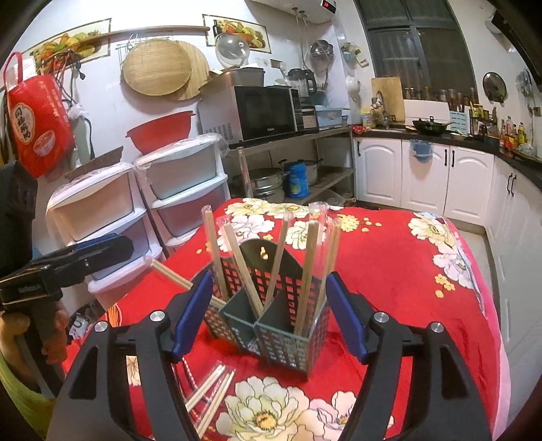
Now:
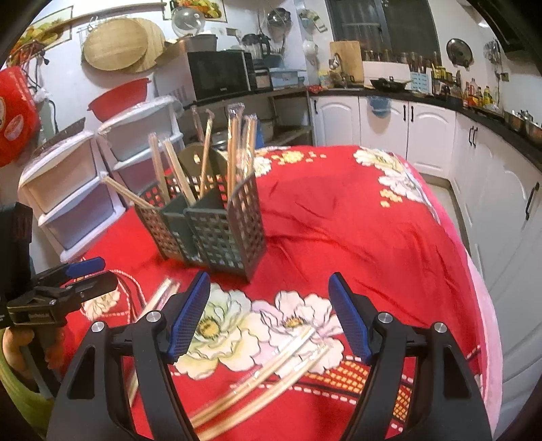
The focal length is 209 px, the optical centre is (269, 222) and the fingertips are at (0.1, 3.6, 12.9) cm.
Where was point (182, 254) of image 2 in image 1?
[237, 343]
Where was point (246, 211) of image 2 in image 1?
[320, 329]
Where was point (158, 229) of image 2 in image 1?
[213, 318]
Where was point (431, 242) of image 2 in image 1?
[475, 340]
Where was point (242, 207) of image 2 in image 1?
[318, 329]
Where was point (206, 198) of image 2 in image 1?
[273, 304]
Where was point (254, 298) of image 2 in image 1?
[312, 396]
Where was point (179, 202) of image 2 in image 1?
[239, 299]
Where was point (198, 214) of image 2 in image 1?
[270, 330]
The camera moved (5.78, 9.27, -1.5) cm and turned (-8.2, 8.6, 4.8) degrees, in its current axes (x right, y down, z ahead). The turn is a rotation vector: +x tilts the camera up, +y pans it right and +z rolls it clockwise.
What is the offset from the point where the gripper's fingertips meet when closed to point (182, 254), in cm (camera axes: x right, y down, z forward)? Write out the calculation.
Match in image 1: (237, 343)
Lens distortion: too large to triangulate
Estimated depth ≈ 28.9 cm
Right of the camera ≈ -13.0 cm
Down from the camera ≈ 4.7 cm
Offset = (right, down, depth) - fingertips = (-13.0, 4.7, 28.9) - (0.1, 3.6, 12.9) = (-13.1, 1.1, 16.0) cm
Between the fingers? no
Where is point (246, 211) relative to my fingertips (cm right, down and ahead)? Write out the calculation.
Match in image 1: (320, 329)
Lens distortion: too large to triangulate
Estimated depth ≈ 23.8 cm
Right of the camera = (x - centre x) × depth / focal length = (246 - 269) × 23.8 / 209 = -2.6 cm
Down from the camera = (y - centre y) × depth / focal length = (211 - 222) × 23.8 / 209 = -1.3 cm
Offset = (right, down, depth) - fingertips = (-2.6, -1.3, 23.8) - (0.1, 3.6, 12.9) = (-2.7, -4.9, 10.9) cm
Between the fingers? no
